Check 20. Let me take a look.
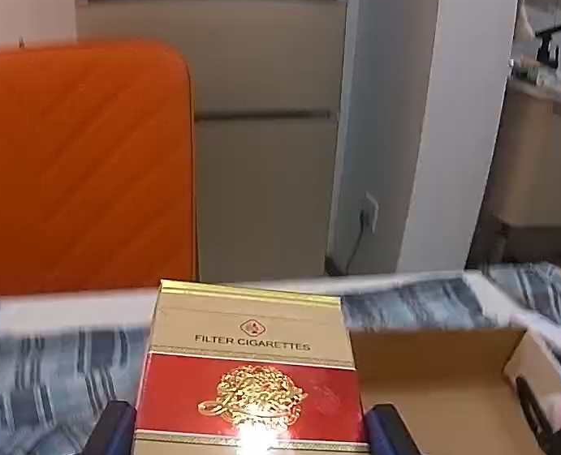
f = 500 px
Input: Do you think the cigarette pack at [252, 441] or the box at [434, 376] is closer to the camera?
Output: The cigarette pack.
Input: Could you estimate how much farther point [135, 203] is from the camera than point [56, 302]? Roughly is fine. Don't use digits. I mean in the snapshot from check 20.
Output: One hundred forty-seven millimetres.
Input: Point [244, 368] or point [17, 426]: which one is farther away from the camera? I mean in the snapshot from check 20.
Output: Point [17, 426].
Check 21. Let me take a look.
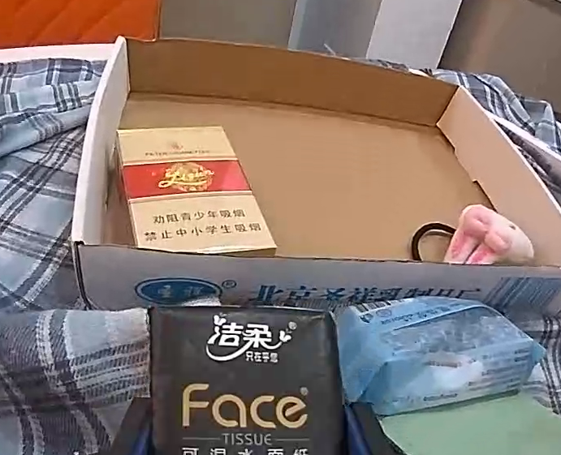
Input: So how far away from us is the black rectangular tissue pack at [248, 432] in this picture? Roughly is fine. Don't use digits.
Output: One hundred millimetres.
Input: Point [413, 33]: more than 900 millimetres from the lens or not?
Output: Yes.
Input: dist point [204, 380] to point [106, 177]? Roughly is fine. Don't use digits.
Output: One hundred forty-three millimetres.
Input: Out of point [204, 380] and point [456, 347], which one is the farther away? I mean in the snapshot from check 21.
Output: Point [456, 347].
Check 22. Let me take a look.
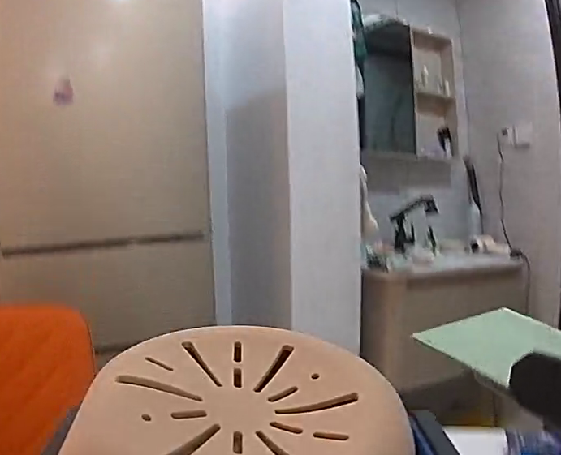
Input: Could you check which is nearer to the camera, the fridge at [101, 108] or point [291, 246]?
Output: The fridge at [101, 108].
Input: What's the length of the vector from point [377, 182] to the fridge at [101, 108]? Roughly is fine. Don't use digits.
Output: One thousand two hundred seventy-six millimetres.
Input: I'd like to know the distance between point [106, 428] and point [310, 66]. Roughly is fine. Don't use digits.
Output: One thousand four hundred twenty-three millimetres.
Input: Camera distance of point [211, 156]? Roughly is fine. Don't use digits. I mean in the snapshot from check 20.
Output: Nine hundred ninety-nine millimetres.
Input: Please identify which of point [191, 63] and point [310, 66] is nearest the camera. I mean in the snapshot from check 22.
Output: Point [191, 63].
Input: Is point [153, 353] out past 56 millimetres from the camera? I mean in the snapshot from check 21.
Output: Yes.
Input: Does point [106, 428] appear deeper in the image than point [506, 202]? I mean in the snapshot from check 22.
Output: No.
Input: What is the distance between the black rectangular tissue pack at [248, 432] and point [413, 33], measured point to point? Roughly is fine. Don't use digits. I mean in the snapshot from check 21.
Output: One thousand three hundred thirty-five millimetres.
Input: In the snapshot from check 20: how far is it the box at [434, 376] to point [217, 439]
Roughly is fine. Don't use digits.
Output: Two hundred thirty-six millimetres.
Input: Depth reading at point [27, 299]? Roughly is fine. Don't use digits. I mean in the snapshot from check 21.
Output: One hundred eighty-one millimetres.
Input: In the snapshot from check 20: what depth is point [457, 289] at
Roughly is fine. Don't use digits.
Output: Four hundred nineteen millimetres.
